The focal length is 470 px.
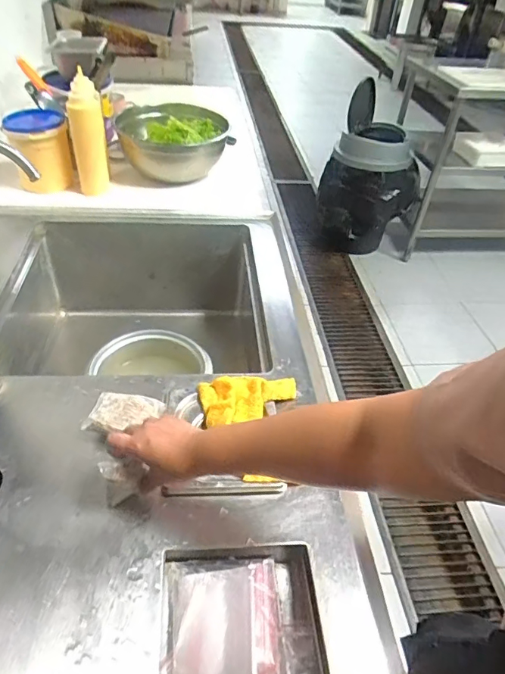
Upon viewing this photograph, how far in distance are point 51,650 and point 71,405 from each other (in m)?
0.32

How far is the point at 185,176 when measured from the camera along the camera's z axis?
1375 millimetres

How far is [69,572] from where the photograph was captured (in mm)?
513

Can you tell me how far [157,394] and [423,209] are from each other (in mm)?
2411

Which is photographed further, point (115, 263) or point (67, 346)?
point (67, 346)

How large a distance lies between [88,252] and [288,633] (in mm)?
945

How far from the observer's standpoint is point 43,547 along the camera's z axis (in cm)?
52.7

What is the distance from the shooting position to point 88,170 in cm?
130.3

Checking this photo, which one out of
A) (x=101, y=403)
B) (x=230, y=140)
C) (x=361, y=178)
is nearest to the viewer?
(x=101, y=403)

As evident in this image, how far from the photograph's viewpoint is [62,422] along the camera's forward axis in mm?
671

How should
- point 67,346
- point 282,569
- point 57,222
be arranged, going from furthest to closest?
point 67,346
point 57,222
point 282,569

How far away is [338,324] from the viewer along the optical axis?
2174 millimetres

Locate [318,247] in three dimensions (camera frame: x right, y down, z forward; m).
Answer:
(0.358, -0.491, 2.583)

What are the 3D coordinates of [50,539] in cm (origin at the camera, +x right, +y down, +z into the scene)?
(-23.8, 23.8, 53.5)

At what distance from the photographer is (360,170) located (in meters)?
2.42

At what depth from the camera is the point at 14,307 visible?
118.0 cm

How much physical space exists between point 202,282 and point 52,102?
69.2 cm

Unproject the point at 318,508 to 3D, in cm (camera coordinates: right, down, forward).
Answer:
(8.3, 21.8, 59.3)

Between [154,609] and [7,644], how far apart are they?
0.15 meters

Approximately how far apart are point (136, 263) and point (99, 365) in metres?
0.31

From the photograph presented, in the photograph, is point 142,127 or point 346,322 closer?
point 142,127

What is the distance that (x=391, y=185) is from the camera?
251.8 centimetres

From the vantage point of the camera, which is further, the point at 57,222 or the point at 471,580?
the point at 471,580
